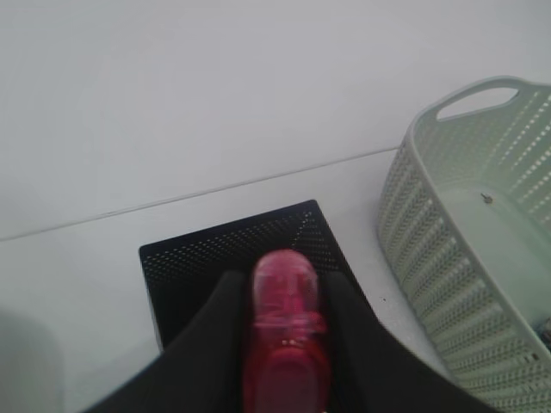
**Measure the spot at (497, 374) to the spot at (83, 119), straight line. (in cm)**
30.0

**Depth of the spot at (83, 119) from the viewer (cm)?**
31.0

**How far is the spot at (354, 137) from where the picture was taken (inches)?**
13.6

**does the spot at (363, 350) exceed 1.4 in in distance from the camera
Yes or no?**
yes

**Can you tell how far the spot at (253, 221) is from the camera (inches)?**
6.4

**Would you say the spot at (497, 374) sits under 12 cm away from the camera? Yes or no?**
no

